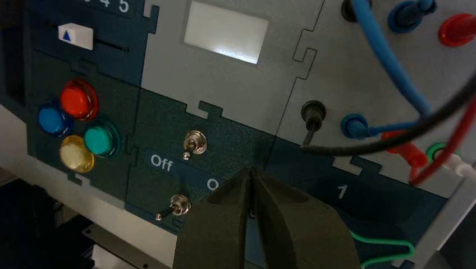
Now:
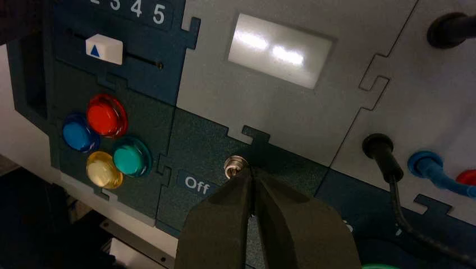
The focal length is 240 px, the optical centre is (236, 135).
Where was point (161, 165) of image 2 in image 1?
[129, 145]
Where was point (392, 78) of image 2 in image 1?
[318, 50]
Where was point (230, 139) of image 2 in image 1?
[189, 115]
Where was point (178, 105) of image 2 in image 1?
[142, 86]
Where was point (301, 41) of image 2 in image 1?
[243, 22]
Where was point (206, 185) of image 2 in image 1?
[169, 162]
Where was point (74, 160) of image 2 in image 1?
[49, 146]
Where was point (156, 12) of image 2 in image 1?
[121, 2]
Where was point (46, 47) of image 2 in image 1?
[25, 38]
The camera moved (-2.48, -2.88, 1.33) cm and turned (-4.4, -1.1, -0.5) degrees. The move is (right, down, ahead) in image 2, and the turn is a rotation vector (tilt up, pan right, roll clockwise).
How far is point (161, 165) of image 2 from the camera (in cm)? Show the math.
Same point in image 1: (129, 145)
Lens distortion: small
With the camera's turn undone = (129, 145) rotated by (4.4, 1.1, 0.5) degrees = (134, 126)
Disparity in y = 126 - 165 = -39 px
Pixels from centre = 126 - 135 = -9 px
Depth = (focal length * move down - pixels from centre * move ahead) / disparity = (240 * (-2.88) - (-9) * 1.33) / (-39) = (-691.2 - (-11.97)) / (-39) = -679.23 / (-39) = 17.4 cm
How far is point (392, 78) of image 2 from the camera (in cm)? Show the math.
Same point in image 1: (318, 50)
Lens distortion: small
With the camera's turn undone = (318, 50) rotated by (4.4, 1.1, 0.5) degrees = (327, 29)
Disparity in x = 327 - 392 = -65 px
Pixels from centre = 327 - 236 = 91 px
Depth = (focal length * move right - pixels from centre * move ahead) / disparity = (240 * (-2.48) - 91 * 1.33) / (-65) = (-595.2 - 121.03) / (-65) = -716.23 / (-65) = 11.0 cm
